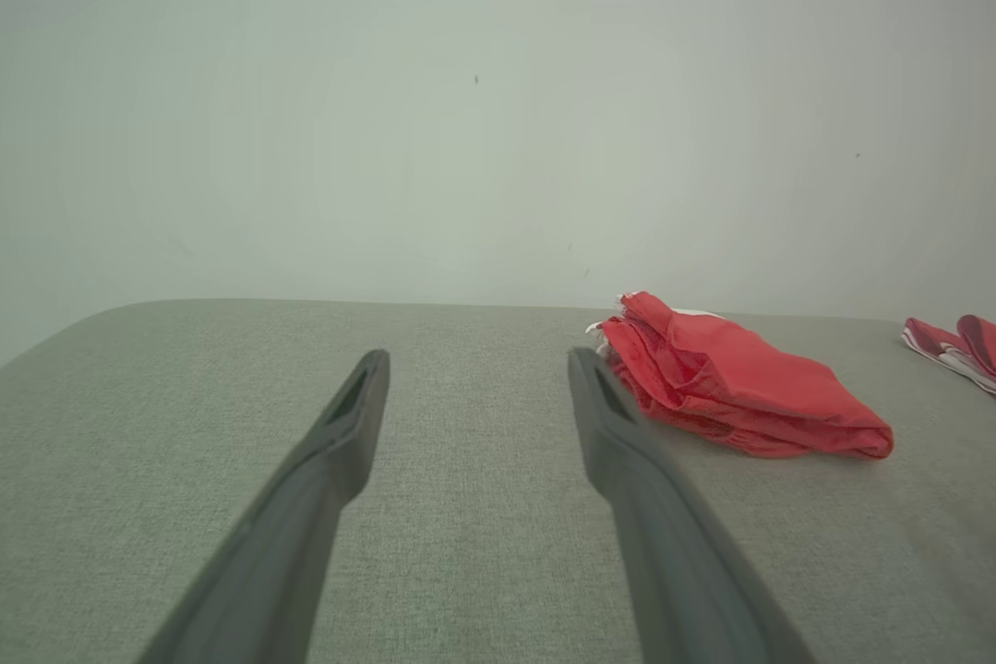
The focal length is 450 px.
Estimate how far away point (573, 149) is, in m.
0.607
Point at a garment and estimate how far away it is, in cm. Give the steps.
Pixel: (741, 392)
Edges: (603, 333), (890, 449)
Size in the image = sqrt((890 - 603)^2 + (449 - 333)^2) = 310 px
Actual size: about 19.9 cm
Depth = focal length * actual size / size in the image = 450 * 19.9 / 310 = 28.9 cm
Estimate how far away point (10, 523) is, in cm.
22.4
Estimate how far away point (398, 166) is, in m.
0.602
